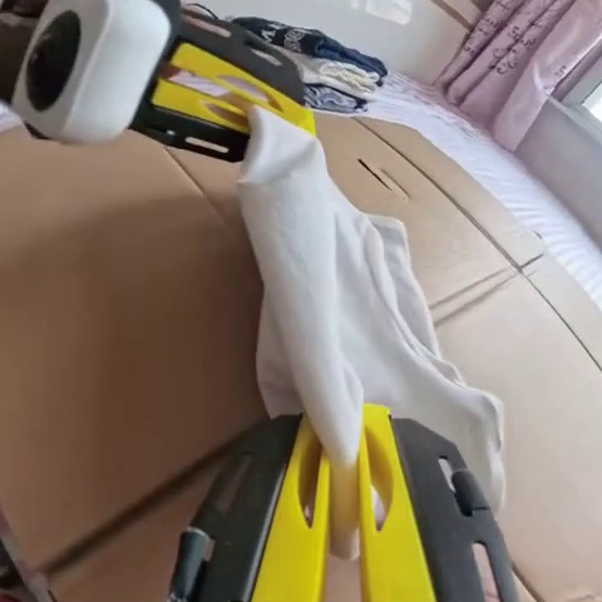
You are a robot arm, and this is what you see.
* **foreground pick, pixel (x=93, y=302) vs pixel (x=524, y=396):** pixel (x=93, y=302)
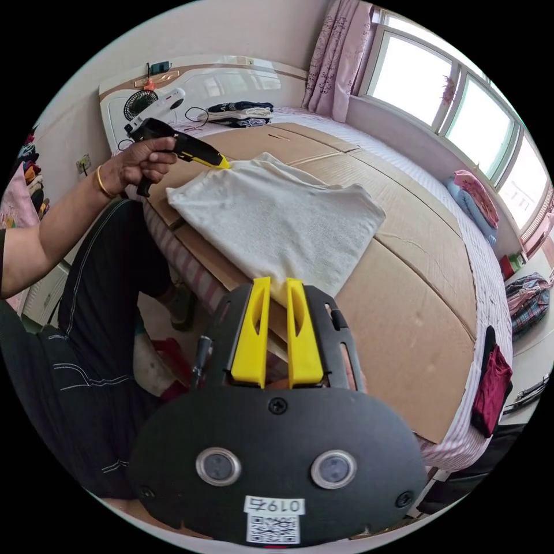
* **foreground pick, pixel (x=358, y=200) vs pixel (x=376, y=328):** pixel (x=376, y=328)
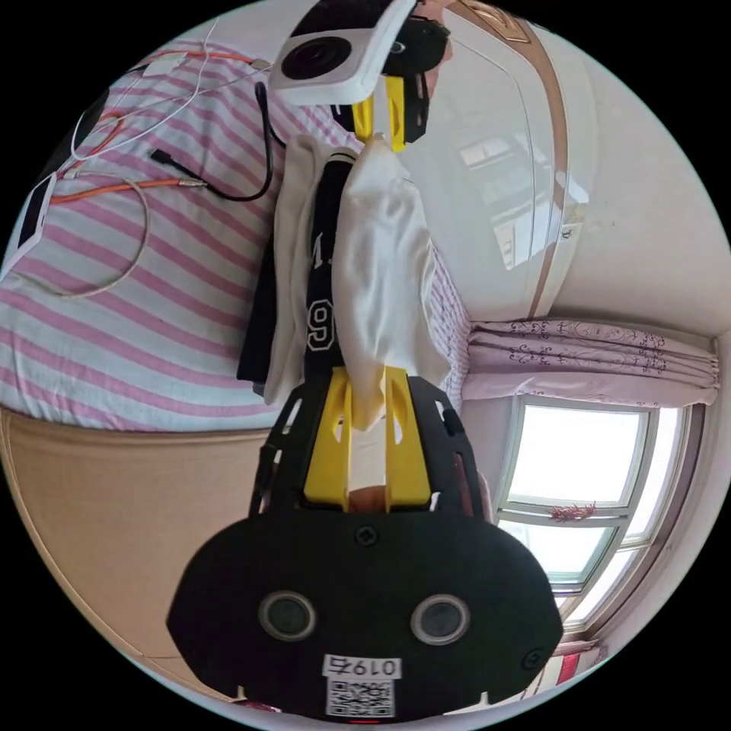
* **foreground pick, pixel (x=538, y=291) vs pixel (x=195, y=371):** pixel (x=195, y=371)
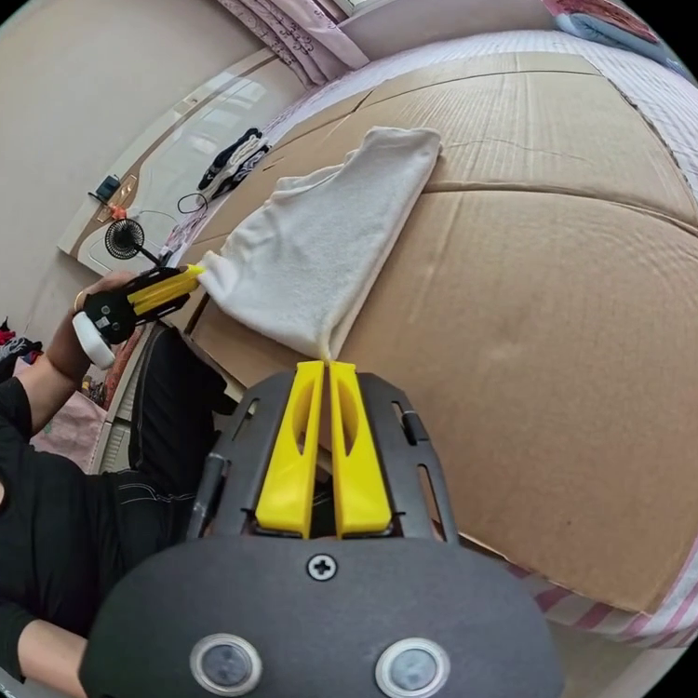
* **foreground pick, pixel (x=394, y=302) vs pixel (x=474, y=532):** pixel (x=474, y=532)
